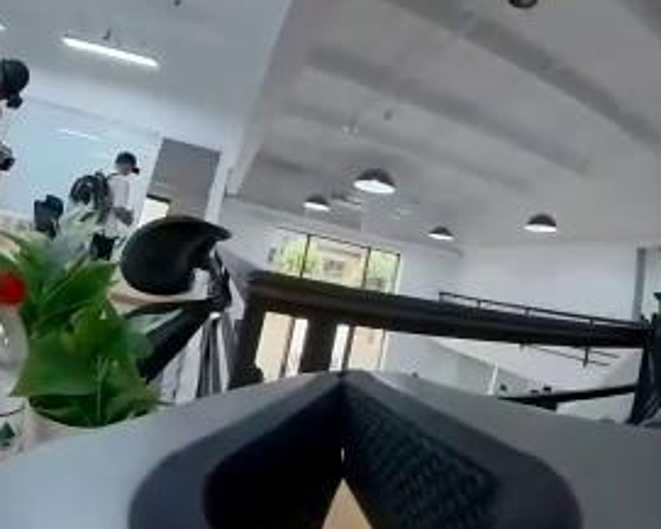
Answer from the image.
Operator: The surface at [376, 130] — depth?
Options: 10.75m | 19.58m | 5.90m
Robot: 5.90m
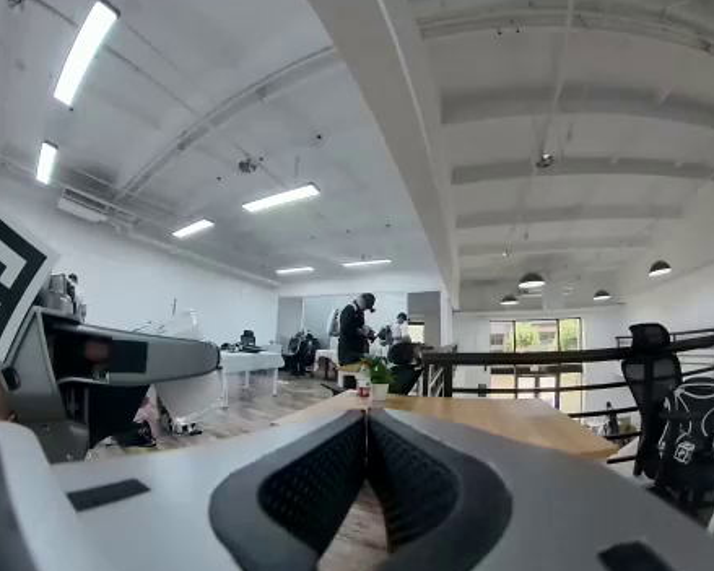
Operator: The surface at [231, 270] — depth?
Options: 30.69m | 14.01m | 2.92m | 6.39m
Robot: 6.39m
